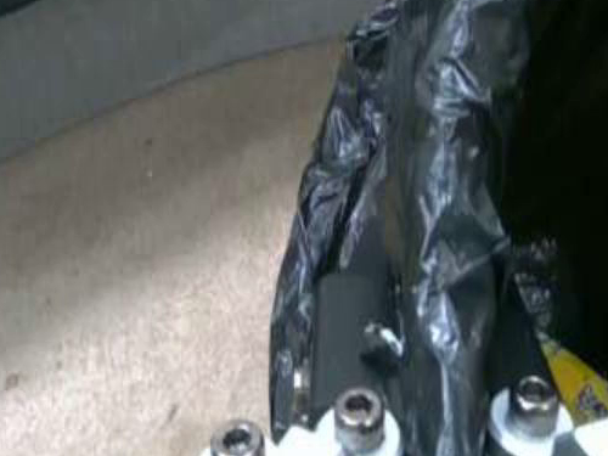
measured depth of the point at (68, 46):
61 cm
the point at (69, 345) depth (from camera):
51 cm
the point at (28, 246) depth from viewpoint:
59 cm
